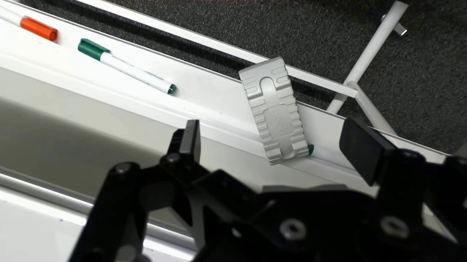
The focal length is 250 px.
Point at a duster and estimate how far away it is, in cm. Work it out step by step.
Location: (275, 112)
Edge pixels: (260, 62), (291, 158)
Size in pixels = √((291 − 260)² + (158 − 62)²) = 101 px
Real size ≈ 11.9 cm
Depth = focal length × real size / size in pixels = 250 × 11.9 / 101 = 29.5 cm
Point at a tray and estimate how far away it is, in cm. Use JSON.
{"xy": [215, 95], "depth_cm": 33.6}
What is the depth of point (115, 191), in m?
0.099
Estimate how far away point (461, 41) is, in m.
0.931
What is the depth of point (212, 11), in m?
0.937
